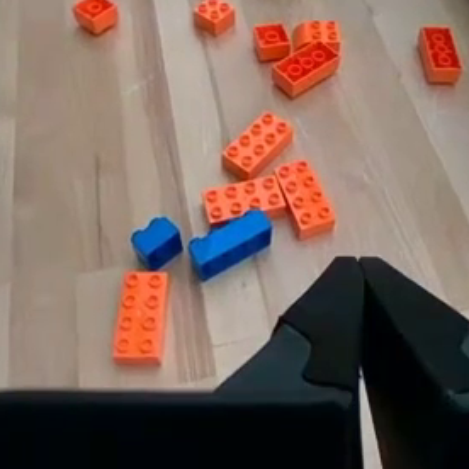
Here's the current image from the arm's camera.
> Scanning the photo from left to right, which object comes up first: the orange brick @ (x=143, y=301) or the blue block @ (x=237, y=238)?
the orange brick
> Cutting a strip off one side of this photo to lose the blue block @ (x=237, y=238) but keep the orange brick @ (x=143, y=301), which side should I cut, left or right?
right
